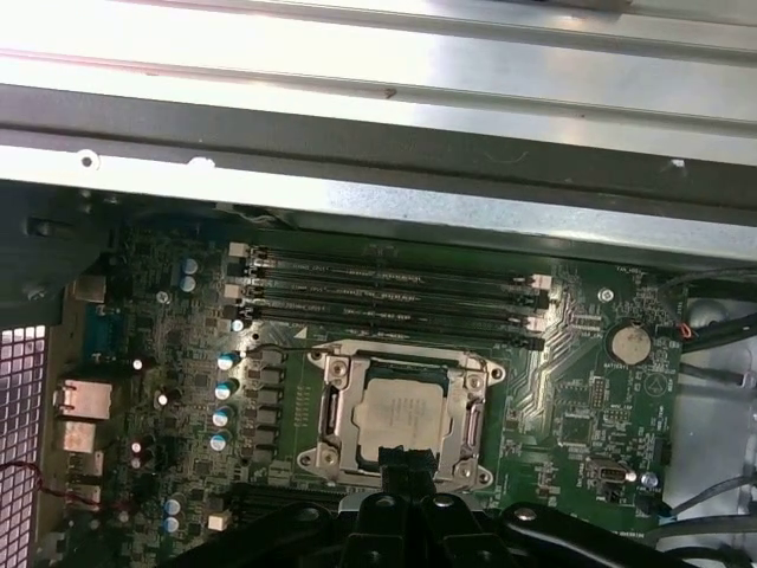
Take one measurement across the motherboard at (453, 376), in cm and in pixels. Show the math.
Real size: about 30.9 cm
Edges: (67, 401), (678, 362)
Size in pixels = sqrt((678 - 67)^2 + (401 - 362)^2) = 612 px
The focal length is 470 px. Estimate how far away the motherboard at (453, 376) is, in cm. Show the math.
Depth = focal length * real size / size in pixels = 470 * 30.9 / 612 = 23.7 cm
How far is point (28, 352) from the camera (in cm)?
20.0
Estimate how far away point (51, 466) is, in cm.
21.8
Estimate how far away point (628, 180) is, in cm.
9.3
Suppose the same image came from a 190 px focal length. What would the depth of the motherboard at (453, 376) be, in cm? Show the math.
Depth = focal length * real size / size in pixels = 190 * 30.9 / 612 = 9.6 cm
